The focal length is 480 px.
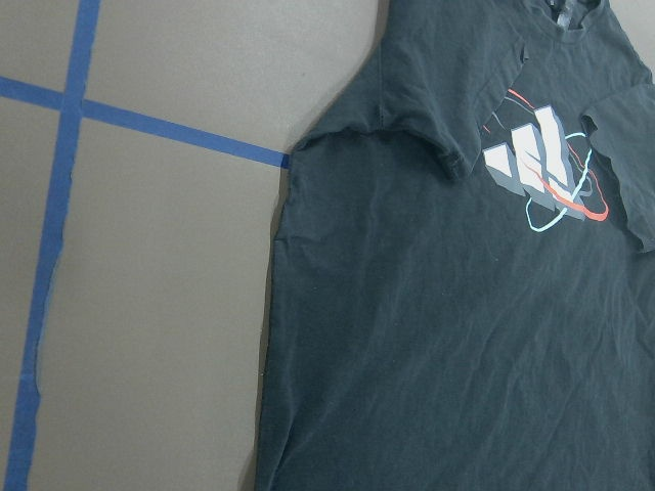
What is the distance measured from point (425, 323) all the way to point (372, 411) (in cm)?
7.8

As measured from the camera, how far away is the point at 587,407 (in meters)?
0.47

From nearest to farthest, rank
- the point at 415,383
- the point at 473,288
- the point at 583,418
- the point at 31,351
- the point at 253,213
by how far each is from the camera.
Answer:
the point at 31,351 → the point at 253,213 → the point at 415,383 → the point at 473,288 → the point at 583,418

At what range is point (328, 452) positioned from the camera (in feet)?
1.00

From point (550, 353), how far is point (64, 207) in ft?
1.36

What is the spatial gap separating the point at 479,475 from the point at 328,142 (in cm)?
28.3

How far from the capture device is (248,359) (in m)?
0.28

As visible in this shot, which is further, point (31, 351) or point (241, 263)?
point (241, 263)

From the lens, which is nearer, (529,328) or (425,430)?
(425,430)

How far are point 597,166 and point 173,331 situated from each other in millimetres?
497

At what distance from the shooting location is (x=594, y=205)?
0.52 metres

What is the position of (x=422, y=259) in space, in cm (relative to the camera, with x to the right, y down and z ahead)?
(7.2, 0.8, 36.6)

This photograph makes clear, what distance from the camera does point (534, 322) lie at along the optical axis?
0.44m

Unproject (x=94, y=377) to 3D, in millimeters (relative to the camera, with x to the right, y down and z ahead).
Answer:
(-116, 65, 237)

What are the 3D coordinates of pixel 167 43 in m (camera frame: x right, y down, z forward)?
(-0.093, -0.119, 0.276)

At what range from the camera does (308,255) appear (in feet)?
1.02

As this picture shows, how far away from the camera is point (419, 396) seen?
35.0 cm

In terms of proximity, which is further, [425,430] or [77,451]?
[425,430]

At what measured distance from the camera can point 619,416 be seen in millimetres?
500

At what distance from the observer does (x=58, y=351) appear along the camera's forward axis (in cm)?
22.9

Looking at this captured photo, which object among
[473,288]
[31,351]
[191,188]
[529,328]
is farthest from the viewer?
[529,328]

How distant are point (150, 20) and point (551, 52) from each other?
420mm

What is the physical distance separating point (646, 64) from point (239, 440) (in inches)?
28.28
